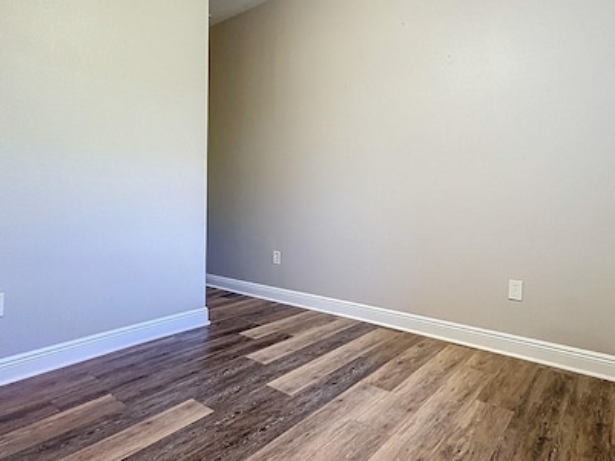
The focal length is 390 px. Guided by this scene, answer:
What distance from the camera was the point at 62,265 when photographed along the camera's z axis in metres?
2.11

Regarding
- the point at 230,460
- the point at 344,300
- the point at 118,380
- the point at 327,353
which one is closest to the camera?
the point at 230,460

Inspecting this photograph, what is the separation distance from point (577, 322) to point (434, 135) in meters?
1.32

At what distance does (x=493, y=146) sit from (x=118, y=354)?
2503mm

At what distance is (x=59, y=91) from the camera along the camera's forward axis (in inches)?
78.4

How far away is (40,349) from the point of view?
2055mm

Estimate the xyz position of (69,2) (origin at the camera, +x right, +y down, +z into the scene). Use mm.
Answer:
(-1272, -1229, 1976)

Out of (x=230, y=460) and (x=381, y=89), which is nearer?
(x=230, y=460)

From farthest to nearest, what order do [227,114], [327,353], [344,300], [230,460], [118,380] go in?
[227,114] > [344,300] > [327,353] > [118,380] > [230,460]

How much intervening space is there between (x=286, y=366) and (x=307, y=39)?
2.53 meters

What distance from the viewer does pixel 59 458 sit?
1.40 meters

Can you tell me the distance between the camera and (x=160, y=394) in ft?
6.06

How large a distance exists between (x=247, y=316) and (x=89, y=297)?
116 cm

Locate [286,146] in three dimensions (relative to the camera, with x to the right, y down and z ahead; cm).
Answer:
(-19, -75, 336)

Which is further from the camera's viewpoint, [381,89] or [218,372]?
[381,89]

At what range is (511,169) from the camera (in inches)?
87.8

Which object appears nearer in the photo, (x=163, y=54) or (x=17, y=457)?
(x=17, y=457)

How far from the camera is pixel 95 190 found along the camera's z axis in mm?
2204

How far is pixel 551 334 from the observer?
85.7 inches

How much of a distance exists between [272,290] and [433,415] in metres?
2.04

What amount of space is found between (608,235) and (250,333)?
6.99ft

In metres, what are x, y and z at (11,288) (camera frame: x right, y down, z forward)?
(-1.45, 0.28, 1.93)

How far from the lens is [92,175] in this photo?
7.16 feet
